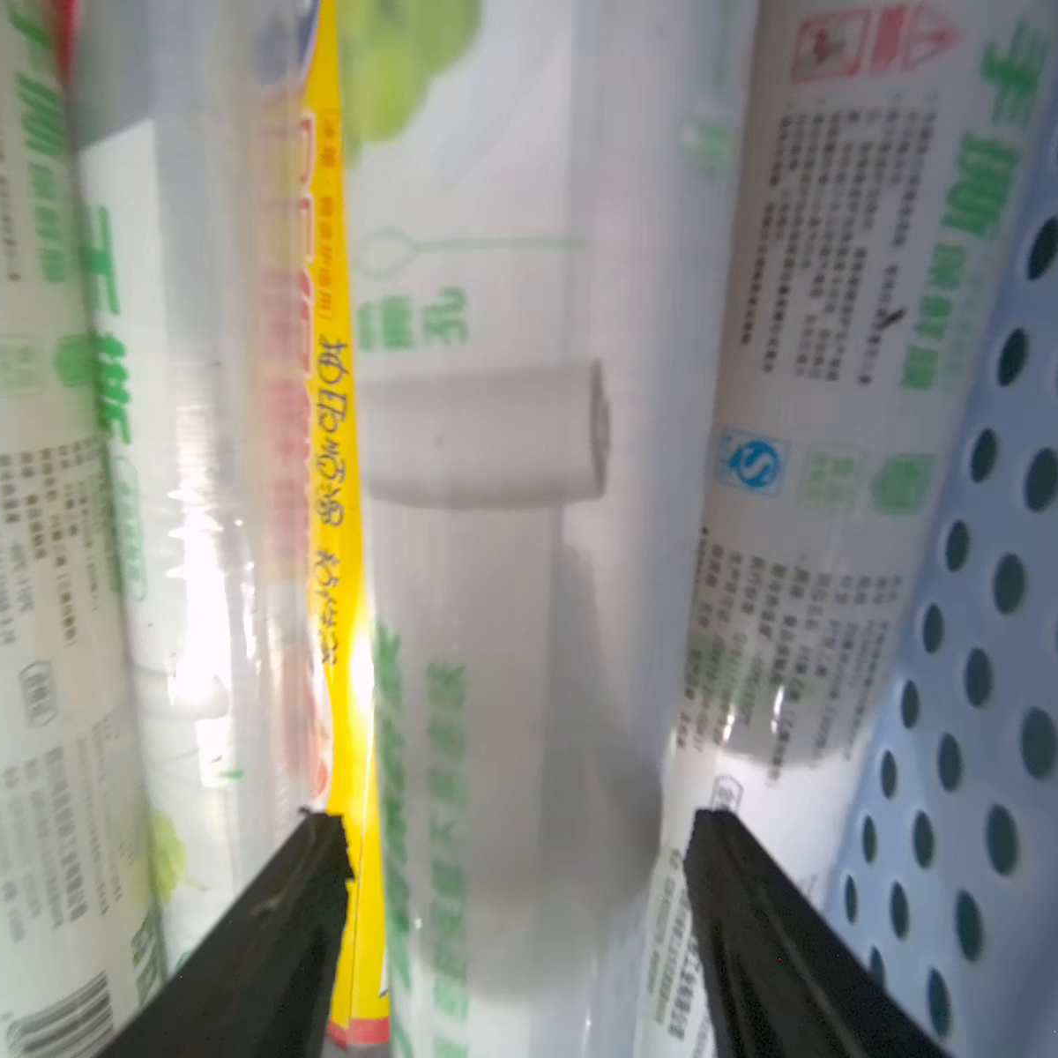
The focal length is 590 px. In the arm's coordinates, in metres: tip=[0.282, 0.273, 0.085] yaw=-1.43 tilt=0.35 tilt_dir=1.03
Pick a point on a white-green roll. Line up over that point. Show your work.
White-green roll: at (494, 596)
Spot straight below the gripper: (527, 863)
Offset right in the image ≈ -0.002 m
Offset up in the image ≈ 0.048 m
Image right, in the arm's axes = (cos(yaw), sin(yaw)) = (cos(-1.43), sin(-1.43)) = (0.140, -0.990)
Image up, in the arm's axes = (-sin(yaw), cos(yaw)) = (0.990, 0.140)
Move = offset right × image right + offset up × image up = -0.002 × (0.140, -0.990) + 0.048 × (0.990, 0.140) = (0.047, 0.009) m
Goal = tip + move = (0.282, 0.273) + (0.047, 0.009) = (0.329, 0.282) m
Length of the move = √(0.047² + 0.009²) = 0.048 m
Lined up before moving (within 0.02 m)? 0.048 ≥ 0.02, so no
